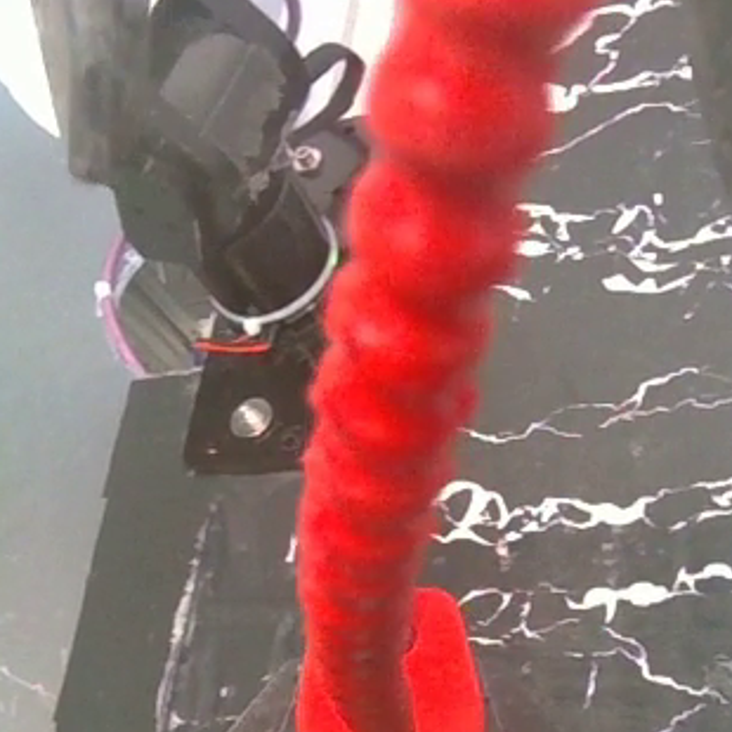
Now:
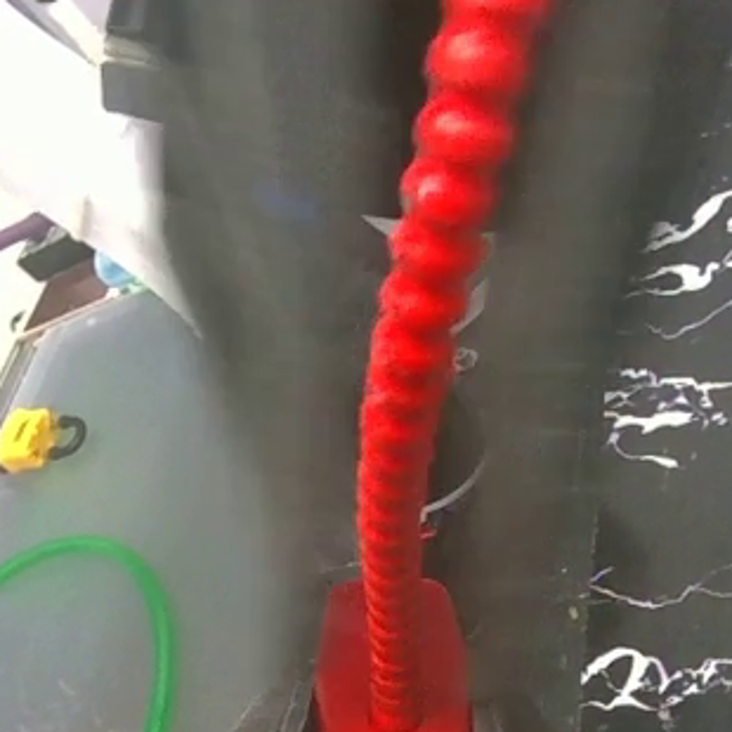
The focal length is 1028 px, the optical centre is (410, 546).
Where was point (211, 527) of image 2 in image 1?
[9, 319]
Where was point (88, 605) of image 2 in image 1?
out of view
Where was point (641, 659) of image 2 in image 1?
[481, 494]
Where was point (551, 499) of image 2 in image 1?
moved
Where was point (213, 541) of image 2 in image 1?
[12, 335]
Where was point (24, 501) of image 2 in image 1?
out of view
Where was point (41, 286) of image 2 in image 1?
out of view
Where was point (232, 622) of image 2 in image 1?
[35, 426]
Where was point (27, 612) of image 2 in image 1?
out of view
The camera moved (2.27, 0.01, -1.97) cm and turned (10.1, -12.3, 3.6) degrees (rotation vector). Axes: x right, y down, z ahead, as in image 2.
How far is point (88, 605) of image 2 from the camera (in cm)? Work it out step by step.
Same point in image 1: out of view, so can't triangulate
Depth ≈ 65.4 cm
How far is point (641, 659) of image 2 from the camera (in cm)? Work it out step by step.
Same point in image 1: (481, 494)
Lens distortion: small
Without the rotation = (481, 494) rotated by (-10.1, 12.3, -3.6) degrees = (714, 666)
Parallax in x = 714 − 641 = 73 px
Pixels from centre = 714 − 410 = 304 px
Depth = (focal length × move right − pixels from centre × move ahead) ÷ parallax = (1028 × 2.27 − 304 × (-1.97)) ÷ 73 = (2333.56 − (-598.88)) ÷ 73 = 2932.44 ÷ 73 = 40.2 cm
